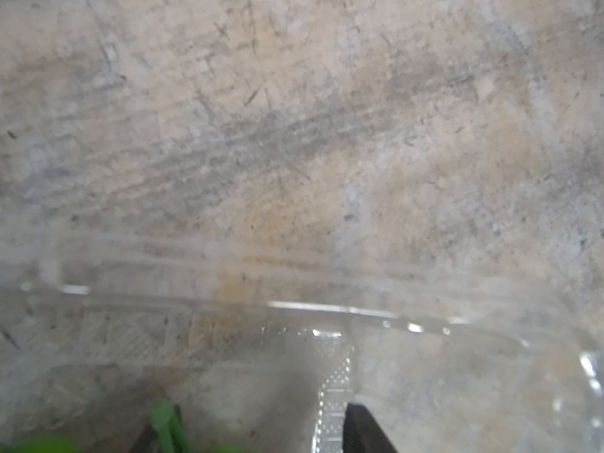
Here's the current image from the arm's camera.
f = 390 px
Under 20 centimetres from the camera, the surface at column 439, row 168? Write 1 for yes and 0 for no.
1
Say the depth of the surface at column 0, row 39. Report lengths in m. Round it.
0.09 metres or so.
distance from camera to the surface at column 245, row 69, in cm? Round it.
The depth is 11 centimetres.
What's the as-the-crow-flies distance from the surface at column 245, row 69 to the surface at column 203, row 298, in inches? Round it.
The distance is about 2 inches.
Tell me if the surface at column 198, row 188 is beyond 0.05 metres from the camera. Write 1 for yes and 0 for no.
1
